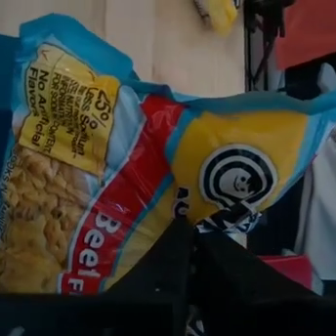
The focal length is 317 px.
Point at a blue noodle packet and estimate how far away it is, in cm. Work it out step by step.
Position in the image: (134, 166)
Edge pixels: (7, 150), (283, 191)
Size in pixels = sqrt((283 - 7)^2 + (191 - 150)^2) = 279 px
Actual size ≈ 8.6 cm
Depth = focal length * actual size / size in pixels = 317 * 8.6 / 279 = 9.8 cm
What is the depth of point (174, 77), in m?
0.27
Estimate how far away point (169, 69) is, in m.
0.26
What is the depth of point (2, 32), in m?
0.16
